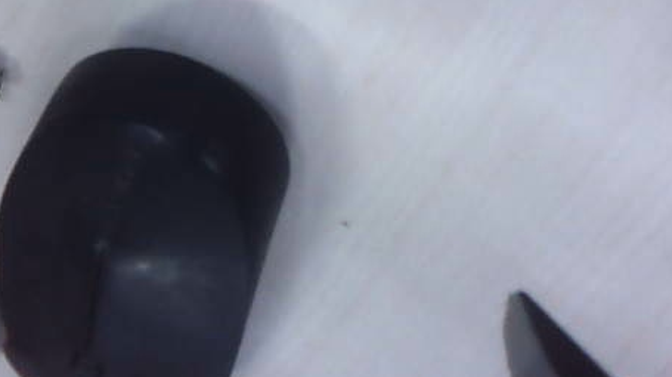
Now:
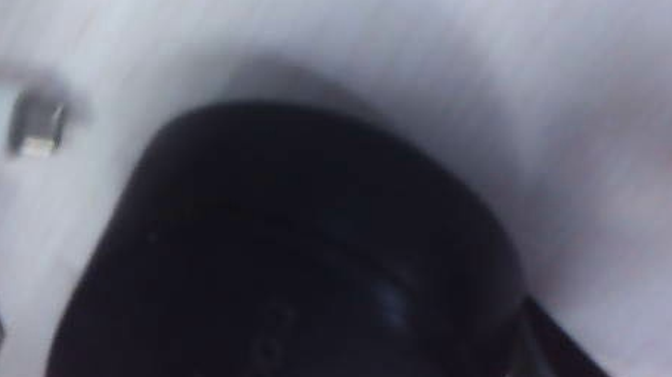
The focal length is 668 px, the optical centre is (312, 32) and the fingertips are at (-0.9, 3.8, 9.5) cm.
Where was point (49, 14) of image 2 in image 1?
out of view
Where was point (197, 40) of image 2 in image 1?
[89, 21]
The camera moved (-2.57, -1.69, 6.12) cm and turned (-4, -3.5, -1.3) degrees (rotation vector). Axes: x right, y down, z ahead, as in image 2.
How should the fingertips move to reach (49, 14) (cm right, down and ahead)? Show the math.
In image 1: out of view, so can't triangulate
Estimated depth ≈ 11.0 cm
Right of the camera = (x - centre x) × depth / focal length = (49 - 312) × 11.0 / 668 = -4.3 cm
Down from the camera = (y - centre y) × depth / focal length = (14 - 32) × 11.0 / 668 = -0.3 cm
Offset = (right, down, depth) - fingertips = (-4.3, -0.3, 11.0) - (-0.9, 3.8, 9.5) = (-3.4, -4.1, 1.5) cm
Between the fingers? no
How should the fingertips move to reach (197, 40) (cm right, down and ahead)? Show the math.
In image 1: (89, 21)
Lens distortion: small
With the camera's turn undone = (89, 21) rotated by (4, 3.5, 1.3) degrees = (134, -30)
Disparity in y = -30 - 40 = -70 px
Pixels from centre = -30 - 32 = -62 px
Depth = (focal length × move down - pixels from centre × move ahead) / disparity = (668 × (-1.69) - (-62) × 6.12) / (-70) = (-1128.92 - (-379.44)) / (-70) = -749.48 / (-70) = 10.7 cm
Right of the camera = (x - centre x) × depth / focal length = (197 - 312) × 10.7 / 668 = -1.8 cm
Down from the camera = (y - centre y) × depth / focal length = (40 - 32) × 10.7 / 668 = 0.1 cm
Offset = (right, down, depth) - fingertips = (-1.8, 0.1, 10.7) - (-0.9, 3.8, 9.5) = (-0.9, -3.7, 1.2) cm
Between the fingers? no
